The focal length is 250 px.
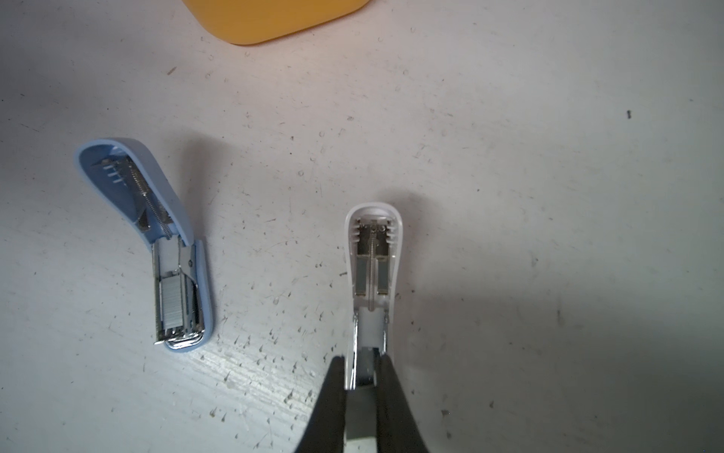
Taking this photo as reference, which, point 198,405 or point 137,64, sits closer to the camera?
point 198,405

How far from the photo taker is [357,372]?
12.7cm

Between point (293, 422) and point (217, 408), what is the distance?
0.142 ft

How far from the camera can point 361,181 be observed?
0.532 feet

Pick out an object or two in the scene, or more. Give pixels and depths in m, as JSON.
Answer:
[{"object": "white stapler", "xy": [372, 255], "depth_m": 0.127}]

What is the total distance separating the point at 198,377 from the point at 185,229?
79 mm

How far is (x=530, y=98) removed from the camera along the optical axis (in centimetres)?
16.9

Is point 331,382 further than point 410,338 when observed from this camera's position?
No

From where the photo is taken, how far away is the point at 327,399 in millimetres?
71

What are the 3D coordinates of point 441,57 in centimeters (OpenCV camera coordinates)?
(5.6, -10.8, 17.8)

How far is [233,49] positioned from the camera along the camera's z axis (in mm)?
186

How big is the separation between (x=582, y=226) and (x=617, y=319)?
0.166 ft

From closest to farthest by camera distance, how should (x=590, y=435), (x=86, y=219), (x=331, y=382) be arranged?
(x=331, y=382)
(x=590, y=435)
(x=86, y=219)

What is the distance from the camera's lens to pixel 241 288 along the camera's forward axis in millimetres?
152

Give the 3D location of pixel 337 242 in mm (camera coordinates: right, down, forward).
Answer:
(-14, 12, 155)

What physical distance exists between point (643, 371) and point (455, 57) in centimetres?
20.6

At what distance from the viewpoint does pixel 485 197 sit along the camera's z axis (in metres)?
0.157

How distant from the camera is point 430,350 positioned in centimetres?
14.1
